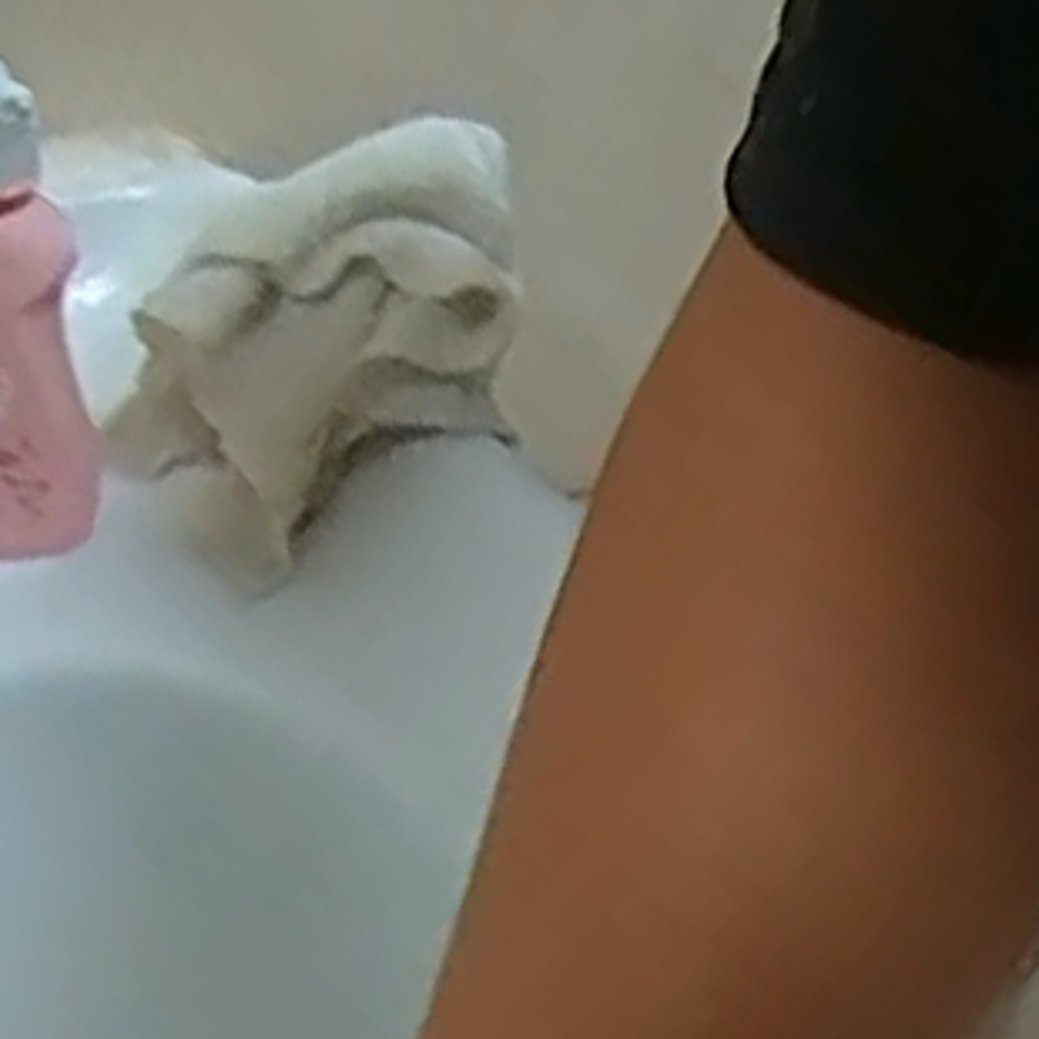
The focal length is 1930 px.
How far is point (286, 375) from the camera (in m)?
0.436
